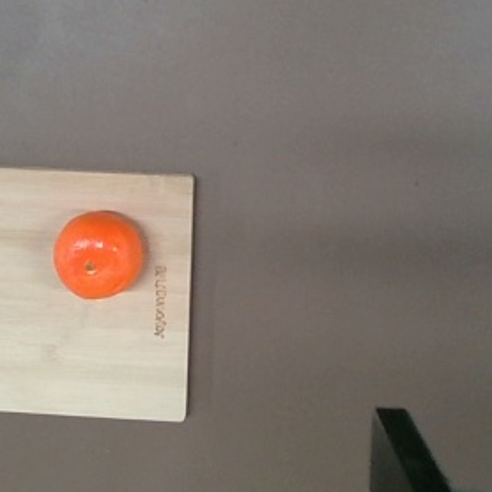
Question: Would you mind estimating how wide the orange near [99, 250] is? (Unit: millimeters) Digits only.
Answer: 76

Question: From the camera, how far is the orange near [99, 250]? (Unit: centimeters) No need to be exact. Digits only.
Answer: 57

